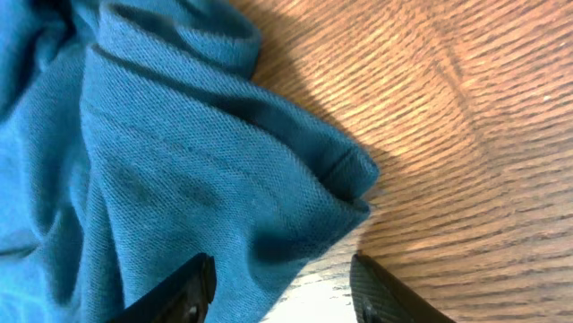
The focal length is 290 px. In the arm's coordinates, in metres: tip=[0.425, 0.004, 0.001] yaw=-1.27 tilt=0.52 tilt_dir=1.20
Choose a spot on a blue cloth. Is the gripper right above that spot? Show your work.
Blue cloth: at (167, 165)
Where the gripper would land: (287, 262)
Error right in the image ≈ -0.038 m
Error up in the image ≈ 0.032 m
Image right, in the arm's axes = (cos(yaw), sin(yaw)) = (cos(-1.27), sin(-1.27)) = (0.296, -0.955)
Image up, in the arm's axes = (-sin(yaw), cos(yaw)) = (0.955, 0.296)
Move = error right * image right + error up * image up = -0.038 * (0.296, -0.955) + 0.032 * (0.955, 0.296) = (0.019, 0.046) m
Goal = tip + move = (0.425, 0.004) + (0.019, 0.046) = (0.444, 0.050) m
Distance to move = sqrt(0.019^2 + 0.046^2) = 0.050 m
Lined up (within 0.02 m)? 0.050 >= 0.02, so no
